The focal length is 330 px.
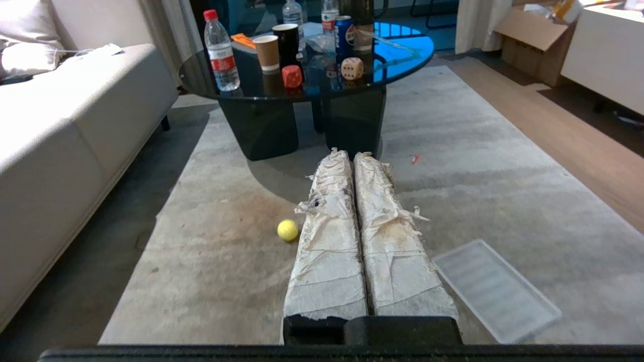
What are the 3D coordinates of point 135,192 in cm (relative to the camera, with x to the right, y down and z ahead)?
(-76.9, 2.8, 133.5)

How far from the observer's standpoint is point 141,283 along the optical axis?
96.6 cm

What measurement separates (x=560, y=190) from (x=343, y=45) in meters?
0.896

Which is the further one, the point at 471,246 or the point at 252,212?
the point at 252,212

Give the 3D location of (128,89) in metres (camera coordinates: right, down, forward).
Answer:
(-0.761, -0.380, 1.268)

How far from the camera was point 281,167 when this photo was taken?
1380mm

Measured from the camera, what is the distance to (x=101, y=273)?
1013 millimetres

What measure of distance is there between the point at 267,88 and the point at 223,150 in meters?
0.692

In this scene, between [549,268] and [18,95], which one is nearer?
[549,268]

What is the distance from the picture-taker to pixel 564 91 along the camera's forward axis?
172.5 centimetres

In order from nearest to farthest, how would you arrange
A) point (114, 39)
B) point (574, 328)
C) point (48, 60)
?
point (574, 328)
point (48, 60)
point (114, 39)

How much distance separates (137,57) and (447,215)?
1406 mm

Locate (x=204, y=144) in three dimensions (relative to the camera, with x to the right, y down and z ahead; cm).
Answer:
(-58.7, -20.7, 161.0)

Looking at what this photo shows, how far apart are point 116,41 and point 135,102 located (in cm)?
47.9

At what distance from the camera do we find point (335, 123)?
1284mm

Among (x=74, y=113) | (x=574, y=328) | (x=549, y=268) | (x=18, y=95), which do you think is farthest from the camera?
(x=18, y=95)

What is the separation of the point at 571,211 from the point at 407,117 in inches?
32.34

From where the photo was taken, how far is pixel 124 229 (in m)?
1.165

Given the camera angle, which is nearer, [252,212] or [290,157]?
[252,212]

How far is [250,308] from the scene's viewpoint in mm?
866

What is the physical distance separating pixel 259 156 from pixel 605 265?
4.000ft

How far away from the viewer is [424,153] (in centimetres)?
136.6

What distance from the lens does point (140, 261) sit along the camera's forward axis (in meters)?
1.036
